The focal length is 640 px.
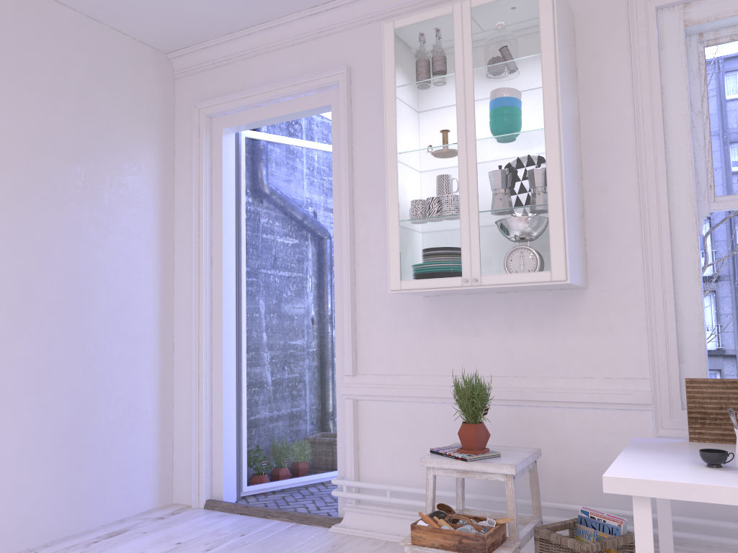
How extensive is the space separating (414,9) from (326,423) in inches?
109

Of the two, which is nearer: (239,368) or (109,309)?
(109,309)

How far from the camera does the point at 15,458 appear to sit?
319 cm

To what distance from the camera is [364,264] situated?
3.50m

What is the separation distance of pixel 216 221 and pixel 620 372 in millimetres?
2570

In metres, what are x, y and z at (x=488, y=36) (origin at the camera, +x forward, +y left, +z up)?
(2.81, -0.52, 1.06)

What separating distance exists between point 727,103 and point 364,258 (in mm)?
1869

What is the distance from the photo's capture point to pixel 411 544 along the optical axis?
2.41 m

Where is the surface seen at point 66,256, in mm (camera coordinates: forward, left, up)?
(3511, 1661, 109)

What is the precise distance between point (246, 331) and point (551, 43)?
256 cm

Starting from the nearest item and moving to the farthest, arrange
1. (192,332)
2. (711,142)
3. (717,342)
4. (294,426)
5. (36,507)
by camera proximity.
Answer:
(711,142)
(36,507)
(192,332)
(294,426)
(717,342)

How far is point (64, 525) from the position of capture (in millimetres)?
3400

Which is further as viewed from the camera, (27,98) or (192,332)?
(192,332)

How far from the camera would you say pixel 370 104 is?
11.6ft

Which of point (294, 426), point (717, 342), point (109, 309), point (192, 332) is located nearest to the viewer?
point (109, 309)

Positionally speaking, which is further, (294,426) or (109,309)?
(294,426)

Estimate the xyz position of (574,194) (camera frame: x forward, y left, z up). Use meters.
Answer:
(2.77, -0.89, 0.35)

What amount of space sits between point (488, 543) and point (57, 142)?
9.80 ft

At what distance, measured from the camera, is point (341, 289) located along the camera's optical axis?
11.8 ft

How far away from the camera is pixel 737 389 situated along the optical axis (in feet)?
7.66

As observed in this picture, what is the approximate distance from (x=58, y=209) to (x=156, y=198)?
706mm

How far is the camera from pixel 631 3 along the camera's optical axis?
289 cm

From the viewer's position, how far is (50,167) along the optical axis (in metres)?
3.46
